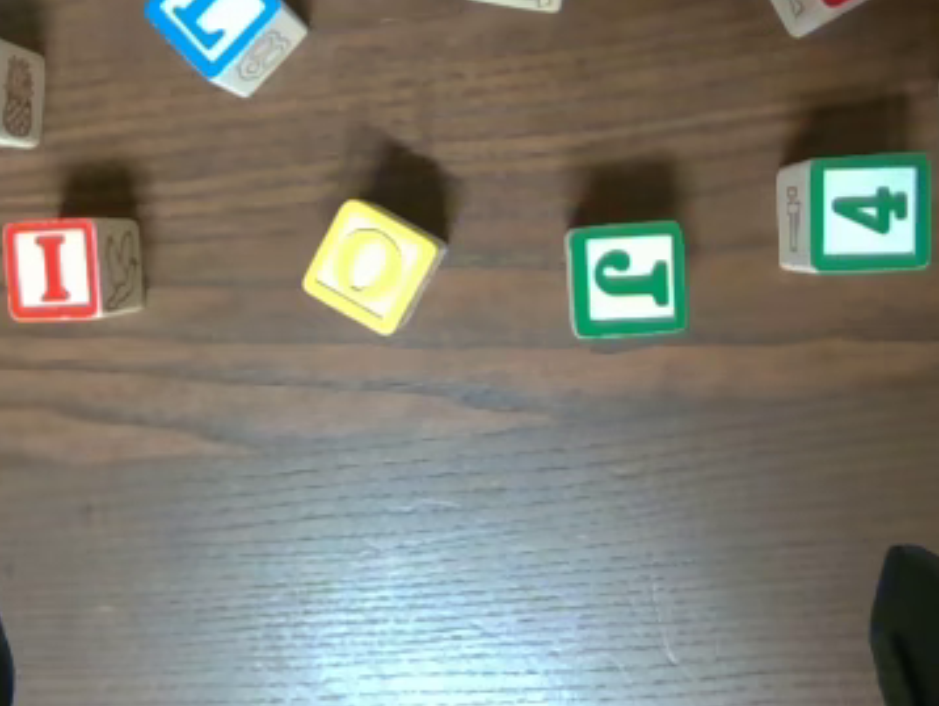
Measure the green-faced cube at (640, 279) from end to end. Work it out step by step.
Real size ≈ 3.1 cm
Endpoints: (569, 285), (684, 276)
Size in the image = sqrt((684 - 569)^2 + (285 - 276)^2) = 115 px
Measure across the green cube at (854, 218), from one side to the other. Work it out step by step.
Real size ≈ 2.9 cm
Endpoints: (851, 159), (858, 272)
Size in the image = sqrt((858 - 851)^2 + (272 - 159)^2) = 113 px
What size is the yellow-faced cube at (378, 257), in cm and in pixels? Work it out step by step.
Real size ≈ 3.0 cm
Endpoints: (346, 316), (398, 221)
Size in the image = sqrt((398 - 346)^2 + (316 - 221)^2) = 108 px
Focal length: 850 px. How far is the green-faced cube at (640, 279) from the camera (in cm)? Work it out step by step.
Distance = focal length * real size / size in the image = 850 * 3.1 / 115 = 22.9 cm
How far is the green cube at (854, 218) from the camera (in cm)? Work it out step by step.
Distance = focal length * real size / size in the image = 850 * 2.9 / 113 = 21.8 cm
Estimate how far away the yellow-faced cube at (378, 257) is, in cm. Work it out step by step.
Distance = focal length * real size / size in the image = 850 * 3.0 / 108 = 23.6 cm
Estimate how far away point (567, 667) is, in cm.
27.6
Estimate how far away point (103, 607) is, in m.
0.297
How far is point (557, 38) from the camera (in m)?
0.256
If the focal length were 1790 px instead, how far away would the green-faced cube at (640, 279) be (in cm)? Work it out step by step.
Distance = focal length * real size / size in the image = 1790 * 3.1 / 115 = 48.3 cm
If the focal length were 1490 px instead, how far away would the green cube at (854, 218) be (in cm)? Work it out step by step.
Distance = focal length * real size / size in the image = 1490 * 2.9 / 113 = 38.2 cm
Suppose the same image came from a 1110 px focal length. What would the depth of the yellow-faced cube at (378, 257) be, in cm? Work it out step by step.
Distance = focal length * real size / size in the image = 1110 * 3.0 / 108 = 30.8 cm
